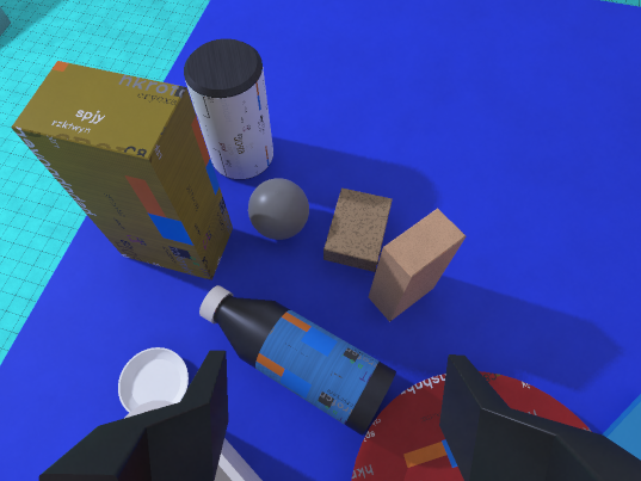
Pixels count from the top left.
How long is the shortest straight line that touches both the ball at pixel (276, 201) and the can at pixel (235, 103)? 3.3cm
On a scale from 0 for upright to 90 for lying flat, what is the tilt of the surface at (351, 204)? 90 degrees
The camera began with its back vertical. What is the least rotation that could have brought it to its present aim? 63 degrees
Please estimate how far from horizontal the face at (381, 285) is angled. 90 degrees
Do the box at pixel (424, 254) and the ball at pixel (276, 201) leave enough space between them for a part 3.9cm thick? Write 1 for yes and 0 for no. 1
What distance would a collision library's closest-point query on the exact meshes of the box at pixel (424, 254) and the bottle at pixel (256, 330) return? 4.4cm
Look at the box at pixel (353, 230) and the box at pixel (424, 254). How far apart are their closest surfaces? 1.5cm
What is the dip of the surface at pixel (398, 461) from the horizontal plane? 23 degrees
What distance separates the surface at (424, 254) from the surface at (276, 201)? 14.1cm
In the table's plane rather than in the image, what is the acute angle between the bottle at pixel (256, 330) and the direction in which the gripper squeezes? 31 degrees
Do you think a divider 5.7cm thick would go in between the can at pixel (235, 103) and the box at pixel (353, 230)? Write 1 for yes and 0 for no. 1
